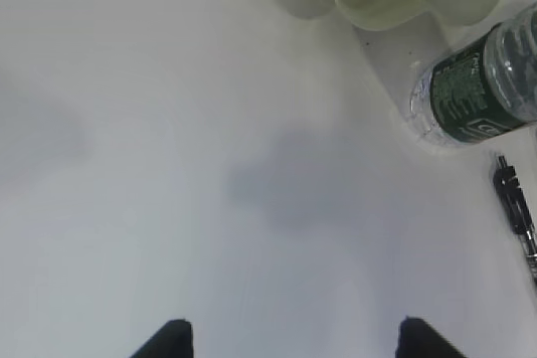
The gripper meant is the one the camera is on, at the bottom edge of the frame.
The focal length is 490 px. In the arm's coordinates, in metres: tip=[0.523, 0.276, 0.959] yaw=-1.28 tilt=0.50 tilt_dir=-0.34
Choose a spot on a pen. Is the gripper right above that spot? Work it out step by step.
Pen: at (506, 183)
Where the gripper would land: (198, 288)
Error right in the picture: about 0.215 m
Error up in the picture: about 0.069 m
Picture right, in the arm's axes = (cos(yaw), sin(yaw)) = (cos(-1.28), sin(-1.28)) = (0.287, -0.958)
Picture up, in the arm's axes = (-sin(yaw), cos(yaw)) = (0.958, 0.287)
Move = error right * picture right + error up * picture up = 0.215 * (0.287, -0.958) + 0.069 * (0.958, 0.287) = (0.128, -0.186) m
Target = tip + move = (0.523, 0.276) + (0.128, -0.186) = (0.651, 0.090) m
Distance to move = sqrt(0.128^2 + (-0.186)^2) = 0.226 m
Lined up (within 0.02 m)? 0.226 >= 0.02, so no
